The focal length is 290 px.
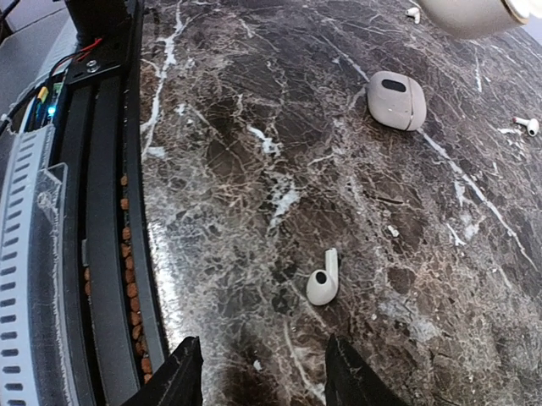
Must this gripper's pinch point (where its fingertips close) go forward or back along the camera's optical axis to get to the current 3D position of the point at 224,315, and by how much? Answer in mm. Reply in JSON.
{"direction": "forward", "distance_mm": 43}

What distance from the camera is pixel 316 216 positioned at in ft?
0.53

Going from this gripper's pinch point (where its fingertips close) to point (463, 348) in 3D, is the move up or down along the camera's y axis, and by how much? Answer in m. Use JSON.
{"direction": "down", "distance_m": 0.030}

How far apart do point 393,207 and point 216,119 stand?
0.432ft

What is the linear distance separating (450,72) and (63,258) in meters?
0.37

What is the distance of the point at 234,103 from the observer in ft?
0.67

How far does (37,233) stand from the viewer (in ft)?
0.50

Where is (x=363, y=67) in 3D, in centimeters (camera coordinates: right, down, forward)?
(9.0, -12.3, 23.0)

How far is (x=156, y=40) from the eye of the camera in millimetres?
256

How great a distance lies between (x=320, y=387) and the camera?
0.12 metres

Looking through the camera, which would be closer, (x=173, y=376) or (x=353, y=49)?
(x=173, y=376)

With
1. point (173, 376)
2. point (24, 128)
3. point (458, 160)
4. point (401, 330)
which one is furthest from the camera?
point (24, 128)

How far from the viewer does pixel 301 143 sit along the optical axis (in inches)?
7.34

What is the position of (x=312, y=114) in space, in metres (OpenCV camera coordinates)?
(0.036, -0.064, 0.200)

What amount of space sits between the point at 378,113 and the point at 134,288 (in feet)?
0.63

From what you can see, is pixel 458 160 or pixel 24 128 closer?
pixel 458 160

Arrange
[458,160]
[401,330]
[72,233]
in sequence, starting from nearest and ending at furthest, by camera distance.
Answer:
[401,330], [72,233], [458,160]

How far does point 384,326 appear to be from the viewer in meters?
0.13

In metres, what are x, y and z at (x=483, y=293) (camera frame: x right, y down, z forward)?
(0.135, 0.055, 0.136)

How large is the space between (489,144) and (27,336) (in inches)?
14.38

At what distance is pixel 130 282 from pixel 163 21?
0.29 metres

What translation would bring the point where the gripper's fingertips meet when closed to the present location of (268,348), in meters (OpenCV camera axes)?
(0.003, 0.018, 0.035)

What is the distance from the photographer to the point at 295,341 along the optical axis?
13.0 cm

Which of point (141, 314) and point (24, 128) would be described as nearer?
point (141, 314)

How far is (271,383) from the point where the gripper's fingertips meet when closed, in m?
0.04

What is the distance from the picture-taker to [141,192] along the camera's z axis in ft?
0.56

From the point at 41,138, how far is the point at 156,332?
18.9 cm
